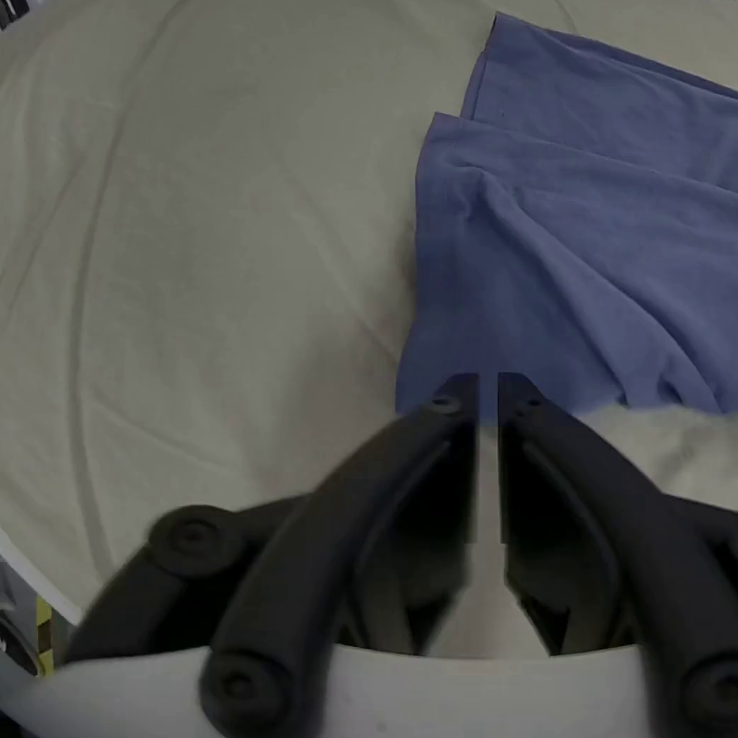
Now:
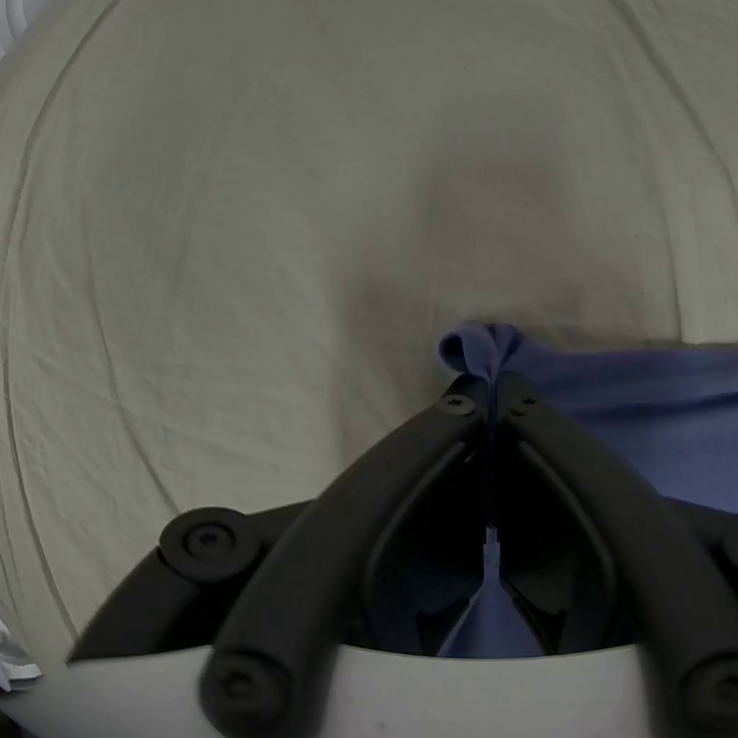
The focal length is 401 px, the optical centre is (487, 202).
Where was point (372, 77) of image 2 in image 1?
[450, 40]
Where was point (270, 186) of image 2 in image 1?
[395, 68]
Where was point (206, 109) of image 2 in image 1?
[345, 31]
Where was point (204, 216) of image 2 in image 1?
[351, 72]
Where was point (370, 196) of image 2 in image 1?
[451, 80]
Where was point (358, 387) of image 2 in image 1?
[442, 141]
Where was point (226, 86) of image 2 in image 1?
[357, 24]
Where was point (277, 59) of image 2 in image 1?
[391, 21]
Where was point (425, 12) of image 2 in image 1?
[477, 21]
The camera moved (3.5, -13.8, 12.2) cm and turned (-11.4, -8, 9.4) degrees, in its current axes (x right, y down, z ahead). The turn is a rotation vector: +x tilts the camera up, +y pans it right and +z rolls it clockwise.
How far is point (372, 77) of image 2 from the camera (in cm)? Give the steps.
Same point in image 1: (450, 40)
Lens distortion: too large to triangulate
Estimated depth ≈ 16.8 cm
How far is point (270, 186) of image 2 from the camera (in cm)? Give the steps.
Same point in image 1: (395, 68)
Lens distortion: too large to triangulate
Estimated depth ≈ 14.3 cm
